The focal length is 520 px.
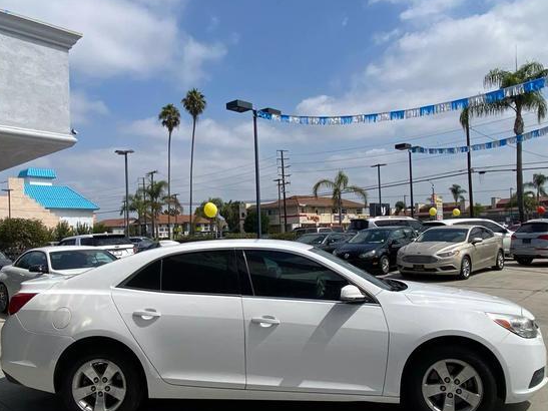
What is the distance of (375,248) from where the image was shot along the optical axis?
1603 cm

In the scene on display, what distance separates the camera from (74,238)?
16.8m

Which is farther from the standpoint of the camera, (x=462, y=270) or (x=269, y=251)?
(x=462, y=270)

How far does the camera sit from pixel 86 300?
4489 millimetres

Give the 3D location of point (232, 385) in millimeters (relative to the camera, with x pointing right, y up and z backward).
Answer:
(-337, -1479, -4275)

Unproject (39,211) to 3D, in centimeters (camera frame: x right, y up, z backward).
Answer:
(-2932, -70, -6558)

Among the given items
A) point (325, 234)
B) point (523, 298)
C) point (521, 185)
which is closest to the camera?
point (523, 298)

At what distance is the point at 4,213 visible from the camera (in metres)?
62.2

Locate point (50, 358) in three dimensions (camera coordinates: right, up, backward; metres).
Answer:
(-1.89, -1.29, -4.41)

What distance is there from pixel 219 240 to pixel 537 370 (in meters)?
2.90

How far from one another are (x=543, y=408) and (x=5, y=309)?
35.6ft

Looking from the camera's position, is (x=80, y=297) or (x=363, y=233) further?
(x=363, y=233)

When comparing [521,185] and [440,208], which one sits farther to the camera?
[440,208]

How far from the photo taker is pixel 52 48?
8592 millimetres

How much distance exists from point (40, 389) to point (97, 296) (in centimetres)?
93

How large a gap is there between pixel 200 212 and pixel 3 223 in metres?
22.8

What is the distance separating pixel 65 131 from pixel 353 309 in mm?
6424

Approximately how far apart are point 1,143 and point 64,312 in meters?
5.23

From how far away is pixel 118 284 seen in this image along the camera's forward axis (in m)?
4.57

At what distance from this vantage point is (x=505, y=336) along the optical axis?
418 centimetres

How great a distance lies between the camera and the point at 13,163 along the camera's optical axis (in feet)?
36.4

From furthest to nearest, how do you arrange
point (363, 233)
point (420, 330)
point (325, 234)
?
point (325, 234) → point (363, 233) → point (420, 330)

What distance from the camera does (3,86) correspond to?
8080 mm
